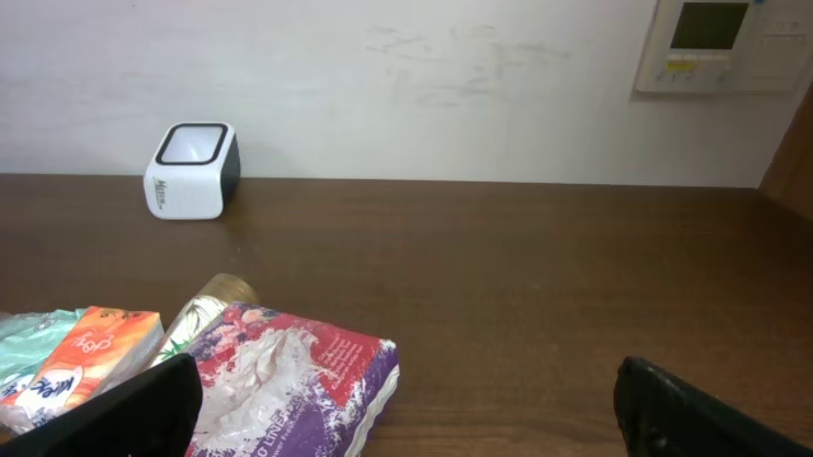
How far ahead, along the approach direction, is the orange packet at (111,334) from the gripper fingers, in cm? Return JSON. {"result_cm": 13.2}
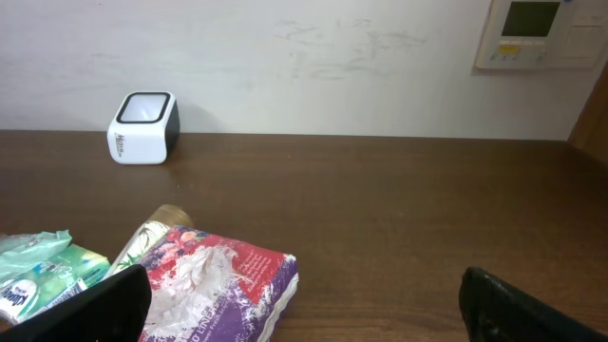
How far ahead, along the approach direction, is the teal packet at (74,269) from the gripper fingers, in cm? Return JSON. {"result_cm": 13.5}
